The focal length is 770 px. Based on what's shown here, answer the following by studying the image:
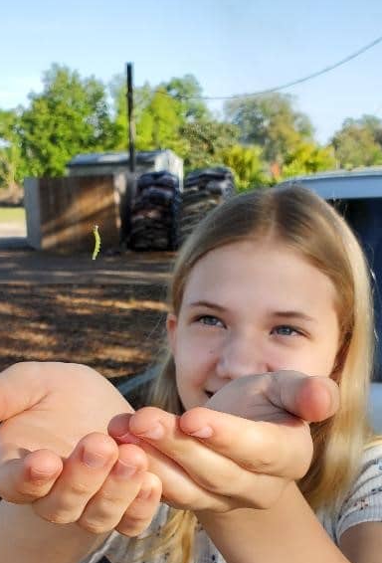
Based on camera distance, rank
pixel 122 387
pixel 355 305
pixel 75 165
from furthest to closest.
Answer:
1. pixel 75 165
2. pixel 122 387
3. pixel 355 305

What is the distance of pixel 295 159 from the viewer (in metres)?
30.2

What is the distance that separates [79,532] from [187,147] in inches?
2680

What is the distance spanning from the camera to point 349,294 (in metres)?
1.45

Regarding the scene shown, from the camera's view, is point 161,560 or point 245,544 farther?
point 161,560

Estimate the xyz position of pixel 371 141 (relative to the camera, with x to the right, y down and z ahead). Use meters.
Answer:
(15.44, -11.91, 67.69)

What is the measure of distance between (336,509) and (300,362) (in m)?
0.32

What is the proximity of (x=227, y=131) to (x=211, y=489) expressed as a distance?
81.1 meters

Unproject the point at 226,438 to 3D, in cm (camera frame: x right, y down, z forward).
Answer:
(4, 16, 78)

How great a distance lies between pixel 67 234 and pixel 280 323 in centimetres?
1680

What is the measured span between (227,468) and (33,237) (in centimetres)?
1816

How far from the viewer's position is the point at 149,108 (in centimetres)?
4624

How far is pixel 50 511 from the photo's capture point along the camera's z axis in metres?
0.82

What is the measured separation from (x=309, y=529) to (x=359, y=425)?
0.48 m

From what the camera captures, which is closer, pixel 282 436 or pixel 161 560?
pixel 282 436

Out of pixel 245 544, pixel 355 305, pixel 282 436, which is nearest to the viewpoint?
pixel 282 436

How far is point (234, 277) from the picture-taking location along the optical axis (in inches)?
52.3

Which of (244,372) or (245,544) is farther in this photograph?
(244,372)

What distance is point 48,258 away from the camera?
1620 cm

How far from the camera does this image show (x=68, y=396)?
937mm

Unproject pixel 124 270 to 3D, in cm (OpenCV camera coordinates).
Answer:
(-120, -21, 1408)

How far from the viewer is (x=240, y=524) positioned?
3.16ft

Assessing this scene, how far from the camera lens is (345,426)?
1435 mm
